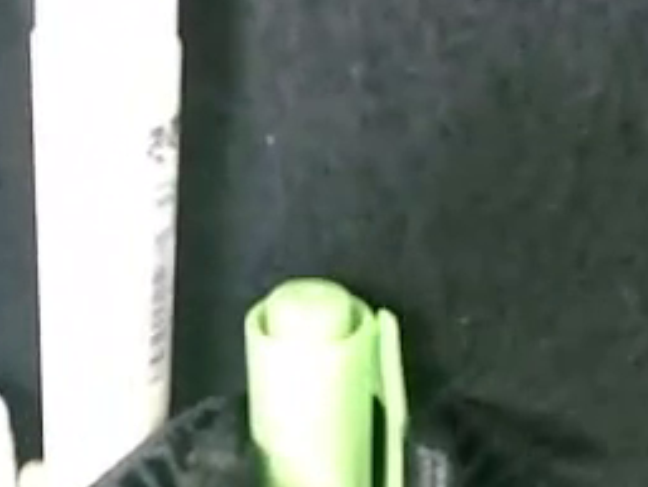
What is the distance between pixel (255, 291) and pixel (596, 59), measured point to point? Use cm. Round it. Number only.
4
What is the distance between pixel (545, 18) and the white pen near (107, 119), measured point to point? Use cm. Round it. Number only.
4
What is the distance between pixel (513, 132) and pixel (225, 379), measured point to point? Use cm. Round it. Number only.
4
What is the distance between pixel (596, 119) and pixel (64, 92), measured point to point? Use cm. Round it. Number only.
5
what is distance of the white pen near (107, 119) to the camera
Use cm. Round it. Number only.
10
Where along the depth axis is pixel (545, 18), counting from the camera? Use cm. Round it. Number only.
10
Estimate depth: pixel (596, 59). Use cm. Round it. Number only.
10
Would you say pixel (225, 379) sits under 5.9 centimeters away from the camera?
No.
